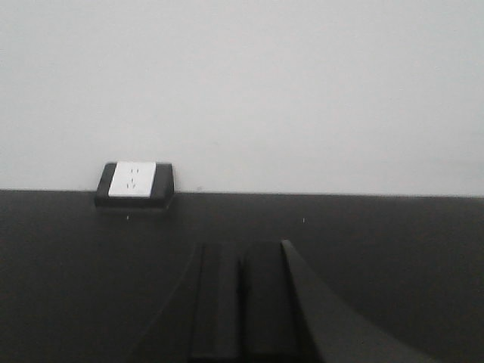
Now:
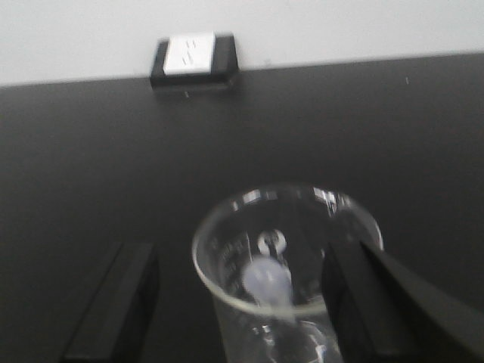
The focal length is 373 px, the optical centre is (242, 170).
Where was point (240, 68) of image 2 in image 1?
[176, 192]
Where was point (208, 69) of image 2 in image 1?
[148, 194]
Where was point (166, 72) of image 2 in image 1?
[110, 194]
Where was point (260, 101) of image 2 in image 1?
[191, 229]
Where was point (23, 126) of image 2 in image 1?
out of view
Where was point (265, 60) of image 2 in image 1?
[197, 186]
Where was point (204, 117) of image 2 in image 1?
[142, 243]
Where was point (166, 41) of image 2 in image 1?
[113, 166]
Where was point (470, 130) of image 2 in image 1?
[342, 271]
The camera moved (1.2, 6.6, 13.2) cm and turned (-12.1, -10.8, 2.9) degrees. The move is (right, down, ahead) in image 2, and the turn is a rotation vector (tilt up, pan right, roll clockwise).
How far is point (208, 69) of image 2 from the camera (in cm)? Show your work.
Match in image 1: (148, 194)
Lens distortion: small
Corrected for the turn = (148, 194) rotated by (12.1, 10.8, -2.9) degrees = (219, 118)
Disparity in y = 118 - 69 = 49 px
Pixels from centre = 118 - 170 = -52 px
Depth = (focal length × move down - pixels from centre × move ahead) / disparity = (373 × 6.6 - (-52) × 13.2) / 49 = (2461.8 - (-686.4)) / 49 = 3148.2 / 49 = 64.2 cm
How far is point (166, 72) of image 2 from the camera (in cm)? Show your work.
Match in image 1: (110, 194)
Lens distortion: small
Corrected for the turn = (110, 194) rotated by (12.1, 10.8, -2.9) degrees = (184, 120)
Disparity in y = 120 - 72 = 48 px
Pixels from centre = 120 - 170 = -50 px
Depth = (focal length × move down - pixels from centre × move ahead) / disparity = (373 × 6.6 - (-50) × 13.2) / 48 = (2461.8 - (-660)) / 48 = 3121.8 / 48 = 65.0 cm
